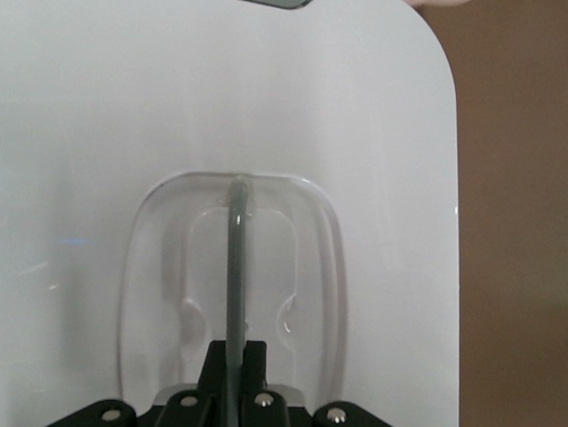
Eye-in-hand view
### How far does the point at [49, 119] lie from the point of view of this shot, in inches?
6.6

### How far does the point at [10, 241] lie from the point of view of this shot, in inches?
6.2

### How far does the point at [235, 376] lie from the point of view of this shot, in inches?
5.5

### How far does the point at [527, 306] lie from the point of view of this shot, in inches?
19.0

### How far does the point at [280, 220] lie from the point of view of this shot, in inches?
7.8

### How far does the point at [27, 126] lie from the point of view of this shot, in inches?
6.4

